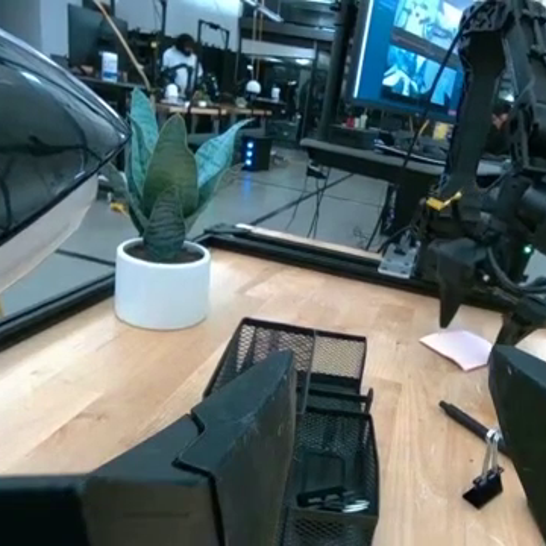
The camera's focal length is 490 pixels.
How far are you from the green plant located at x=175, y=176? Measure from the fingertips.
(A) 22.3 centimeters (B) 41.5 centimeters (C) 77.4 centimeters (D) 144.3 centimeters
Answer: B
